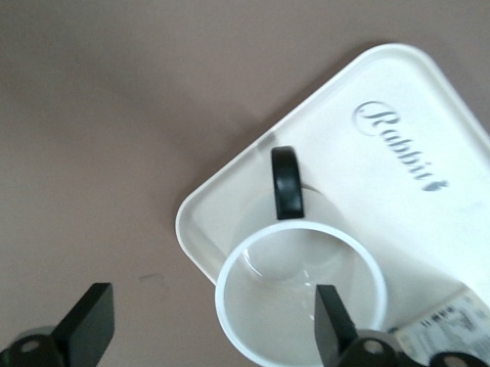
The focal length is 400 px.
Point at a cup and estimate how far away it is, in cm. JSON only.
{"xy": [281, 258], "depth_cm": 30.3}
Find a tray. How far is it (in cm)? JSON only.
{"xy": [386, 140], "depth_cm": 28.1}
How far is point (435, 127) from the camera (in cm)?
27.8
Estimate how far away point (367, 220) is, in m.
0.29
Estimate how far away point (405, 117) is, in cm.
27.7
